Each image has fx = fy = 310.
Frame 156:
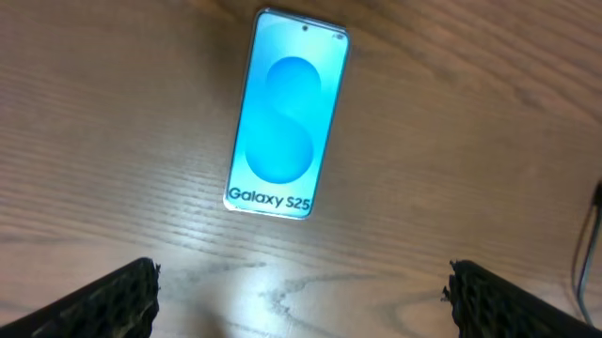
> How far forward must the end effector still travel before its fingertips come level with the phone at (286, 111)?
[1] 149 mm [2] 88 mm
[1] 149 mm
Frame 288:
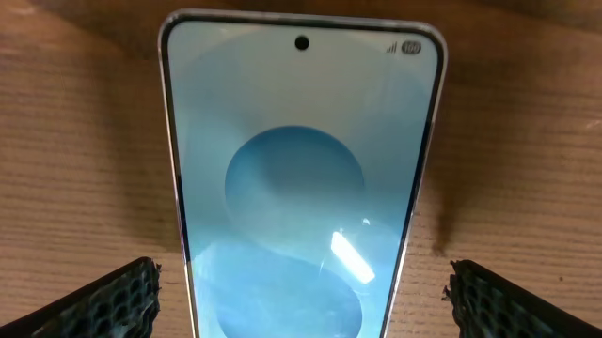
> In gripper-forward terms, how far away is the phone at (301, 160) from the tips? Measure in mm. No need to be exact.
7 mm
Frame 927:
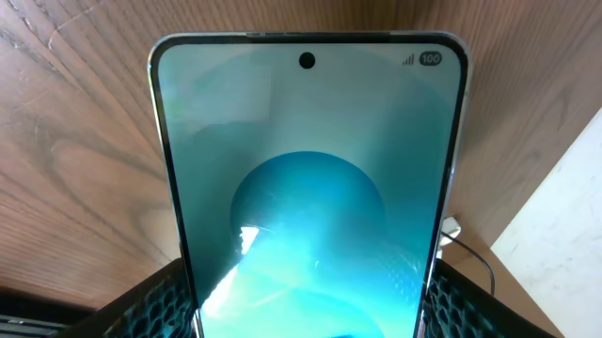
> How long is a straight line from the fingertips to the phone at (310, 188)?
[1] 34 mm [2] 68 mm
[1] 34 mm
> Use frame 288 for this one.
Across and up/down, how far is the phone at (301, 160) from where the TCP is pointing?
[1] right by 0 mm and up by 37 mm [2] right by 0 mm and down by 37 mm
[1] right by 0 mm and up by 37 mm
